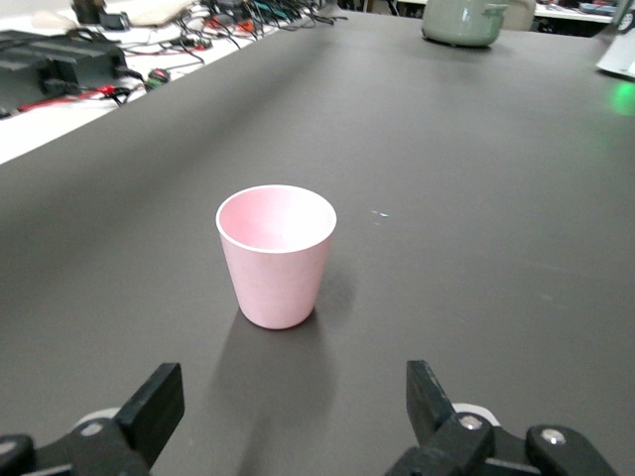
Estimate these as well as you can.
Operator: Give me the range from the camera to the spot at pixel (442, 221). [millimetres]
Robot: 400 mm
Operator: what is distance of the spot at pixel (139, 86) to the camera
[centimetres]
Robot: 67 cm
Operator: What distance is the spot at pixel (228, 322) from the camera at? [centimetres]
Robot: 28 cm
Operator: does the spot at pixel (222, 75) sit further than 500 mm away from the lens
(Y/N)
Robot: Y
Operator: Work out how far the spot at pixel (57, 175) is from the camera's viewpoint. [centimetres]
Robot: 42 cm
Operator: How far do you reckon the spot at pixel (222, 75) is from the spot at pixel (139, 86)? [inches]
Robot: 7 in
